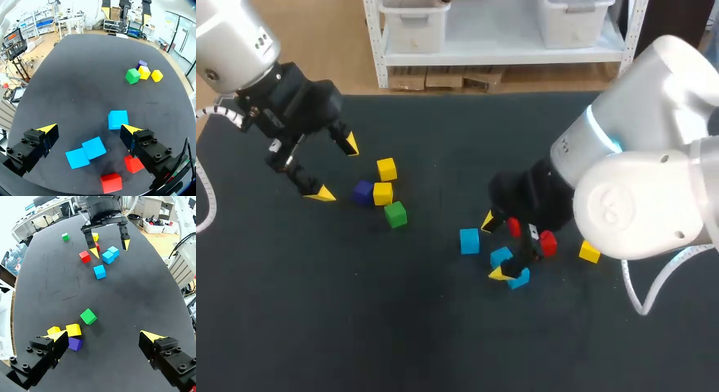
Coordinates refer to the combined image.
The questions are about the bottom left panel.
Report the depth value at the green cube at (88,317). Tell me briefly. Answer: Looks like 0.246 metres.
For a two-finger grasp, how wide is the green cube at (88,317)? Tell me briefly. Answer: I'd say 0.032 metres.
